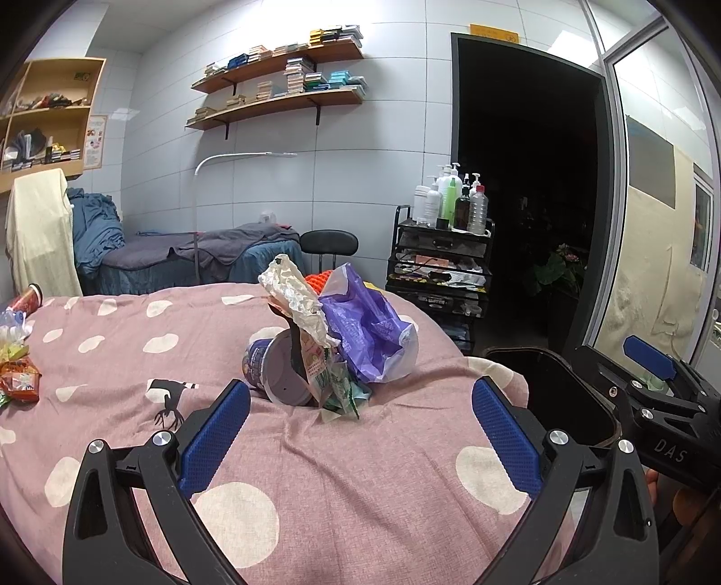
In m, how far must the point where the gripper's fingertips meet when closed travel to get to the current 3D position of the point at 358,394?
0.165

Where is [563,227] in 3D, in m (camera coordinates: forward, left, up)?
(2.168, -2.027, 0.755)

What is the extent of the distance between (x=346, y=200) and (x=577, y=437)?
1.434 m

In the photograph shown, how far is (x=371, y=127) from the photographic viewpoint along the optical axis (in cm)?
126.0

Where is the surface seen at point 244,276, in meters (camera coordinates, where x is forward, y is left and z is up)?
(1.018, 0.460, 0.102)

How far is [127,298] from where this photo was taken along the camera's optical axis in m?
0.529

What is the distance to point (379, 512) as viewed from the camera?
138 millimetres

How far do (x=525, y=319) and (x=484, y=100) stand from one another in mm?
2090

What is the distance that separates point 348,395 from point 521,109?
2.690 metres

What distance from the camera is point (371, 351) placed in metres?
0.301

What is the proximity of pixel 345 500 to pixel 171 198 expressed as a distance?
7.941 feet

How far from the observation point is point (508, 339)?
6.639ft

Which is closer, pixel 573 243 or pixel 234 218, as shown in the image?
pixel 234 218

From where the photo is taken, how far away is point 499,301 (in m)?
2.854

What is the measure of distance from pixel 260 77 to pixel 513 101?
1981 millimetres

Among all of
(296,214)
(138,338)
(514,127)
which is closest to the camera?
(138,338)

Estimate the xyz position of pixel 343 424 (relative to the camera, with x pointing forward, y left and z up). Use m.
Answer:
(0.235, 0.017, -0.112)

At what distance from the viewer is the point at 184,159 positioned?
1603mm

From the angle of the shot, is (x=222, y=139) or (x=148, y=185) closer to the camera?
(x=222, y=139)

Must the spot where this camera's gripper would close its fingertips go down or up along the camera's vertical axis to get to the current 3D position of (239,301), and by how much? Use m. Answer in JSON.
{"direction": "up", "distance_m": 0.035}

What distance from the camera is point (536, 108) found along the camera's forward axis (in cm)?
159.7

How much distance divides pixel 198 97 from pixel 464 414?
96.18 inches

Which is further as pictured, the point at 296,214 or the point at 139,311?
the point at 296,214

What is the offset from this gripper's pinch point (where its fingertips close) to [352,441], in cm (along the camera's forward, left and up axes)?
(7.9, 0.8, -8.1)

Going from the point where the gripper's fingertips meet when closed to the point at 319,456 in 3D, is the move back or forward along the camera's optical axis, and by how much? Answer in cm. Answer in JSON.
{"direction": "forward", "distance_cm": 6.0}

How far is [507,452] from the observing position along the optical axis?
75mm

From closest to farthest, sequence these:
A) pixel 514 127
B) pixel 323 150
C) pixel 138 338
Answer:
pixel 138 338
pixel 323 150
pixel 514 127
